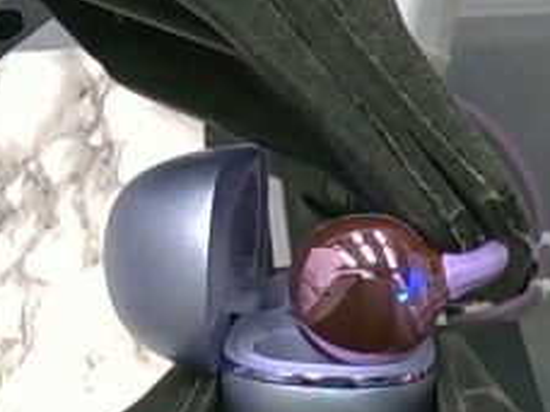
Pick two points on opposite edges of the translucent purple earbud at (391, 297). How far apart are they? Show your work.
True size ≈ 1.6 cm
Edge pixels: (377, 359), (408, 230)
Size in pixels = √((408 − 377)² + (359 − 230)²) = 133 px
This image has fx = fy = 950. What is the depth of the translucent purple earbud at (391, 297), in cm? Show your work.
Depth = focal length × true size / size in pixels = 950 × 1.6 / 133 = 11.4 cm
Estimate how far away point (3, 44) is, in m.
0.157
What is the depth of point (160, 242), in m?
0.111
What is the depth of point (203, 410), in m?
0.111
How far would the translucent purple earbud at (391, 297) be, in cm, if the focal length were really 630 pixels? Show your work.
Depth = focal length × true size / size in pixels = 630 × 1.6 / 133 = 7.6 cm
